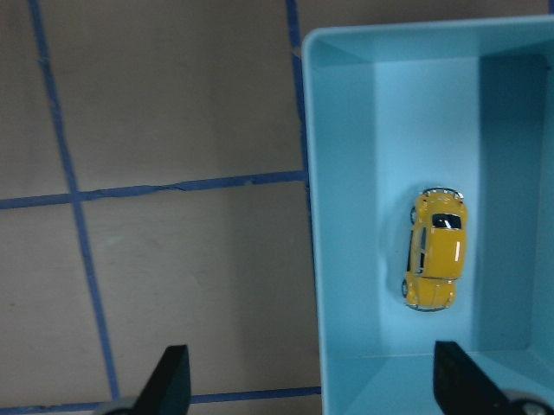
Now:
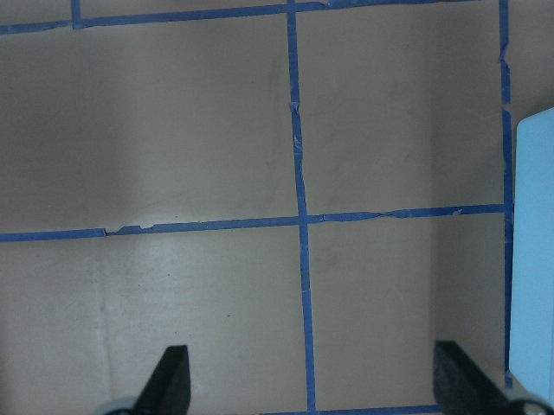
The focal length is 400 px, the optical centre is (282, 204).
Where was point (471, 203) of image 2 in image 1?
[265, 171]
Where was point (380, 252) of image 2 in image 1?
[167, 230]
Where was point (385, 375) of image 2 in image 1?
[190, 361]
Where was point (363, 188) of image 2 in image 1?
[139, 158]
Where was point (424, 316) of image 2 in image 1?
[225, 297]
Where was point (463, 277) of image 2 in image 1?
[264, 255]
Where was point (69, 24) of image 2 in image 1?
out of view
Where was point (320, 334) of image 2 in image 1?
[113, 321]
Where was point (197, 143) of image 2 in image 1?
out of view
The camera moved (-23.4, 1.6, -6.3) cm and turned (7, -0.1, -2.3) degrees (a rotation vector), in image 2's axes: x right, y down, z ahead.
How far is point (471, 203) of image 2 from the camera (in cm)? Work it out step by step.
Match in image 1: (265, 171)
Lens distortion: small
Without the rotation = (265, 171) rotated by (-7, 0.1, 2.3) degrees = (266, 219)
Parallax in x = 266 - 471 = -205 px
Pixels from centre = 266 - 282 = -16 px
Depth = (focal length × move right - pixels from centre × move ahead) / parallax = (400 × (-23.4) - (-16) × (-6.3)) / (-205) = (-9360 - 100.8) / (-205) = -9460.8 / (-205) = 46.2 cm
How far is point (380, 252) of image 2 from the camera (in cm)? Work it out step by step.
Match in image 1: (167, 230)
Lens distortion: small
Without the rotation = (167, 230) rotated by (-7, 0.1, 2.3) degrees = (164, 275)
Parallax in x = 164 - 380 = -216 px
Pixels from centre = 164 - 282 = -118 px
Depth = (focal length × move right - pixels from centre × move ahead) / parallax = (400 × (-23.4) - (-118) × (-6.3)) / (-216) = (-9360 - 743.4) / (-216) = -10103.4 / (-216) = 46.8 cm
